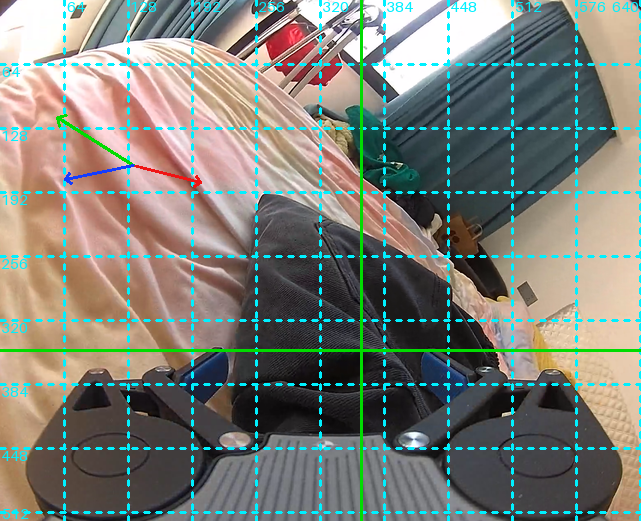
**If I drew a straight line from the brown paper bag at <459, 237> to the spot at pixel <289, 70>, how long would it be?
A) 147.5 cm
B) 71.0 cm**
A

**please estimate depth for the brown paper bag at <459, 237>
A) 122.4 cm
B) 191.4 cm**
B

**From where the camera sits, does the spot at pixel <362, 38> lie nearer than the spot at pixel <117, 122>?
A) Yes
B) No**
B

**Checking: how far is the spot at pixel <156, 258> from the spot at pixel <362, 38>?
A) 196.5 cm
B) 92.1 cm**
A

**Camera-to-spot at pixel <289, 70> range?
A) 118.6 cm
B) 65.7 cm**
A

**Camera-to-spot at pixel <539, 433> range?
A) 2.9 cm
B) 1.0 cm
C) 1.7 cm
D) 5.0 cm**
D

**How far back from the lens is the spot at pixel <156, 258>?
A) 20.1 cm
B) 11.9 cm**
A

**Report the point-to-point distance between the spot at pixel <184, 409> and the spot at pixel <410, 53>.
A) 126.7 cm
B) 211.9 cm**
B

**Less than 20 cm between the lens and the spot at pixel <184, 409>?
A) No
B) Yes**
B

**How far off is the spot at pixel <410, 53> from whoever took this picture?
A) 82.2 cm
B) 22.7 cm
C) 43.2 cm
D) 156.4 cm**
D

